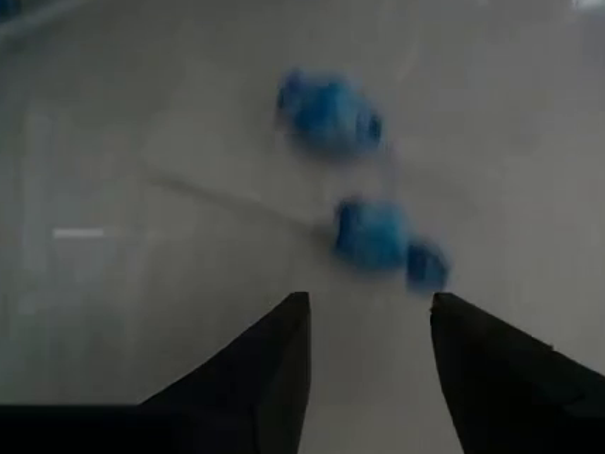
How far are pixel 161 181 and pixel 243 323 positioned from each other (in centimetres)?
4.7

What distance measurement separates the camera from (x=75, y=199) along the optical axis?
0.127m

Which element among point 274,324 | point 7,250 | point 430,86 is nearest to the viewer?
point 274,324

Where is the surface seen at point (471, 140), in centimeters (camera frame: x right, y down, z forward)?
(5.8, -3.0, 15.4)

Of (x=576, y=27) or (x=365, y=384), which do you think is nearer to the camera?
(x=365, y=384)

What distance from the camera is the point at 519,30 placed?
0.163 meters

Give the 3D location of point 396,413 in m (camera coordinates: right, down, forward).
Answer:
(0.029, 0.058, 0.139)

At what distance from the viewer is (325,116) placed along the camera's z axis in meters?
0.128

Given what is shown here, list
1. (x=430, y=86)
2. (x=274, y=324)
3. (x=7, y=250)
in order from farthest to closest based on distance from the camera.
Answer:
1. (x=430, y=86)
2. (x=7, y=250)
3. (x=274, y=324)

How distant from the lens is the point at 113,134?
0.131 metres

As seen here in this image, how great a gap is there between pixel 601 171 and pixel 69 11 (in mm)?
184

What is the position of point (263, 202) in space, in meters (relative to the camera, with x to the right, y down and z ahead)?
(-0.011, -0.007, 0.137)

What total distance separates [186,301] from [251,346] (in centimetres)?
5.9

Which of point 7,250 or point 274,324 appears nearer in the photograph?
point 274,324

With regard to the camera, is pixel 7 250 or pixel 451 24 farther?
pixel 451 24

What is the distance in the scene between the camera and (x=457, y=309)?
0.302 ft

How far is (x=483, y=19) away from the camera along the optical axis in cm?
16.0

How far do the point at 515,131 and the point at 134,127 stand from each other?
12.6 centimetres

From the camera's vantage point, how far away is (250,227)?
13.6 centimetres

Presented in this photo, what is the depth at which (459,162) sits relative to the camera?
0.152 metres

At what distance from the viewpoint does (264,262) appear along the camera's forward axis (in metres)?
0.136

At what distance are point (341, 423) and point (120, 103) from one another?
0.113m

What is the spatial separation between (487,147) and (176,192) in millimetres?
104
